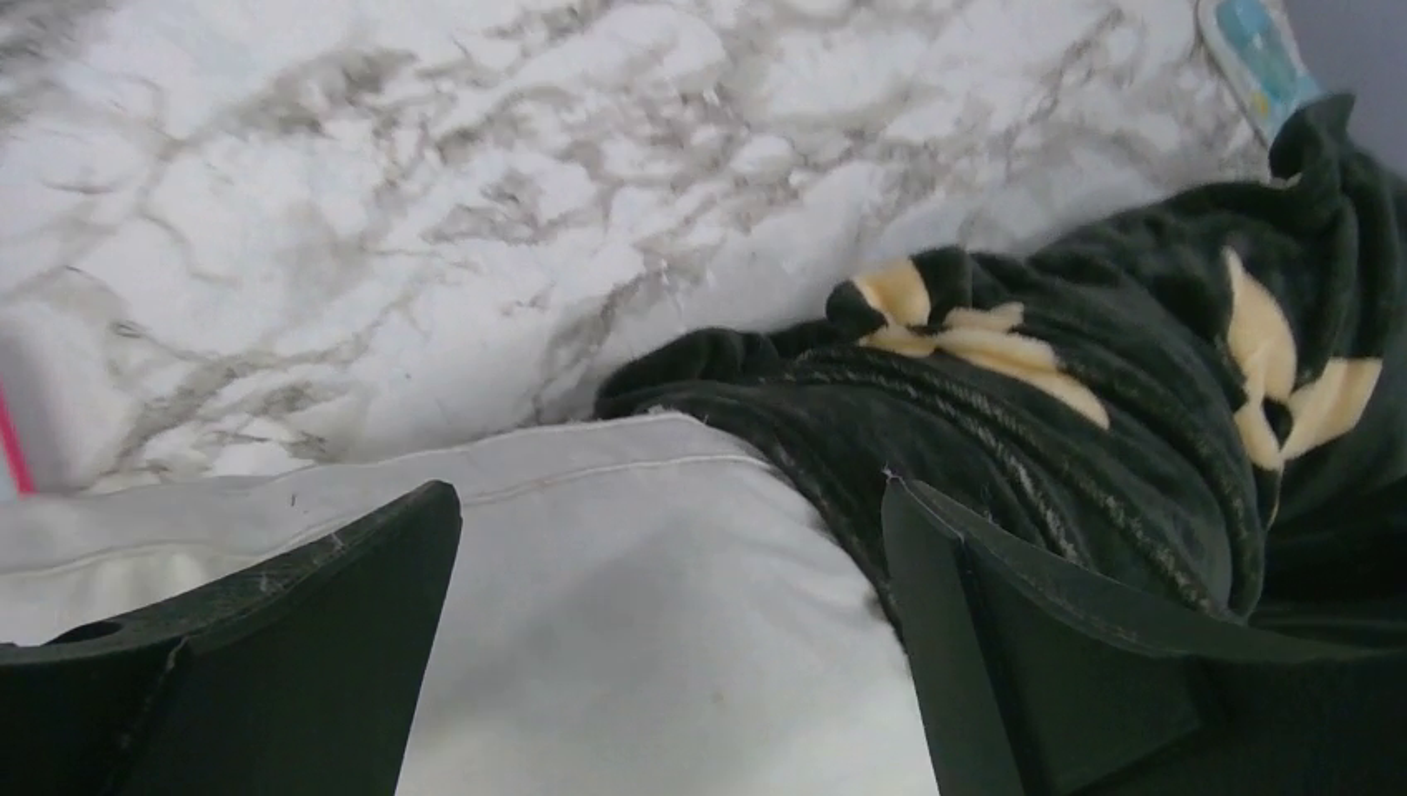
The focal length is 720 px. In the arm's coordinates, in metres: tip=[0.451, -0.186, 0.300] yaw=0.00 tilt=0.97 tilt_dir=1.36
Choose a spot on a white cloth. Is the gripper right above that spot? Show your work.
White cloth: at (666, 659)
Spot straight below the gripper: (617, 484)
Error right in the image ~ 0.008 m
Error up in the image ~ -0.045 m
Image right, in the arm's axes = (cos(yaw), sin(yaw)) = (cos(0.00), sin(0.00)) = (1.000, 0.000)
Image up, in the arm's axes = (-sin(yaw), cos(yaw)) = (0.000, 1.000)
Move = error right * image right + error up * image up = 0.008 * (1.000, 0.000) + (-0.045) * (0.000, 1.000) = (0.008, -0.045) m
New position = tip + move = (0.451, -0.186) + (0.008, -0.045) = (0.459, -0.231) m
Distance to move = sqrt(0.008**2 + (-0.045)**2) = 0.046 m
Lined up (within 0.02 m)? 0.046 >= 0.02, so no
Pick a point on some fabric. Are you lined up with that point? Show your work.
Fabric: at (1125, 377)
Spot straight below the gripper: (617, 484)
Error right in the image ~ 0.214 m
Error up in the image ~ 0.039 m
Image right, in the arm's axes = (cos(yaw), sin(yaw)) = (cos(0.00), sin(0.00)) = (1.000, 0.000)
Image up, in the arm's axes = (-sin(yaw), cos(yaw)) = (0.000, 1.000)
Move = error right * image right + error up * image up = 0.214 * (1.000, 0.000) + 0.039 * (0.000, 1.000) = (0.214, 0.039) m
New position = tip + move = (0.451, -0.186) + (0.214, 0.039) = (0.665, -0.147) m
Distance to move = sqrt(0.214**2 + 0.039**2) = 0.218 m
Lined up (within 0.02 m)? 0.218 >= 0.02, so no
